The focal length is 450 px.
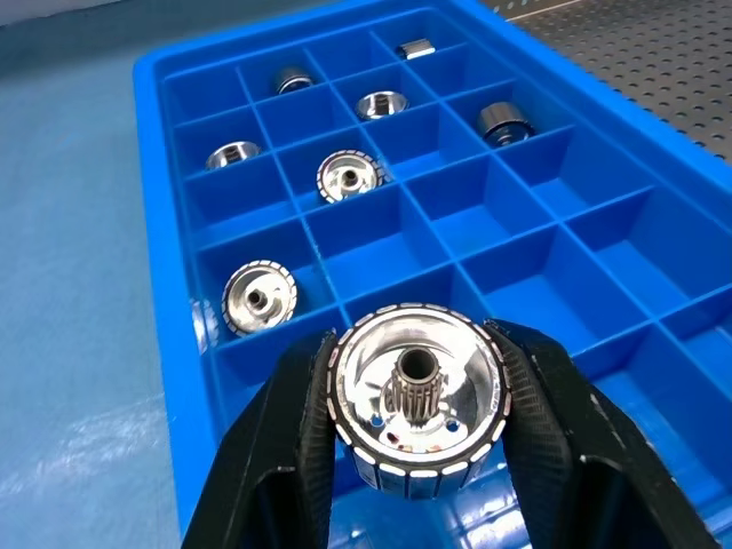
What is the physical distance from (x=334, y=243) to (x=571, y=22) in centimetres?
34.8

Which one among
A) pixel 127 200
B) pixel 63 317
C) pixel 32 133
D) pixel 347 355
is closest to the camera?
pixel 347 355

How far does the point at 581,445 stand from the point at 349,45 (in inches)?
13.03

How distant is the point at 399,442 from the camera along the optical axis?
8.7 centimetres

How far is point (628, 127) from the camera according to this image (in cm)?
20.8

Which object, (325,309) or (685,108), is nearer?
(325,309)

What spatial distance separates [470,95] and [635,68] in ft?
0.607

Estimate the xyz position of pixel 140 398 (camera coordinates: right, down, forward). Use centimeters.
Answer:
(-10.6, 5.7, 21.0)

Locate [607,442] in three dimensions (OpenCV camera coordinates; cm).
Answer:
(3.5, 2.4, 6.4)

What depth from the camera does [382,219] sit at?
23.6 centimetres

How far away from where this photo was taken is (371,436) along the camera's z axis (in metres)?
0.084

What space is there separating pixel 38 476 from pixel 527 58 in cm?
32.5

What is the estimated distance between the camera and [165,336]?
158mm

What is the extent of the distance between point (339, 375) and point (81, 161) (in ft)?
1.106

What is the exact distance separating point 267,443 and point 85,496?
0.168 metres

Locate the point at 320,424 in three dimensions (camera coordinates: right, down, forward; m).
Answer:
(-0.008, 0.026, 0.080)

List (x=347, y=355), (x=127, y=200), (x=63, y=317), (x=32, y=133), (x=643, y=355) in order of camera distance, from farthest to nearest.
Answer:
(x=32, y=133) → (x=127, y=200) → (x=63, y=317) → (x=643, y=355) → (x=347, y=355)

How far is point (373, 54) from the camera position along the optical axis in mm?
334

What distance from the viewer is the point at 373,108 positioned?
0.291 metres

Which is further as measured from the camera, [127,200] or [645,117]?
[127,200]

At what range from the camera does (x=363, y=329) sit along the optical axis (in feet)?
0.317

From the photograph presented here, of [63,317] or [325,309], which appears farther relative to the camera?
[63,317]

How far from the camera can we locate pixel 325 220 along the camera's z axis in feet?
0.732
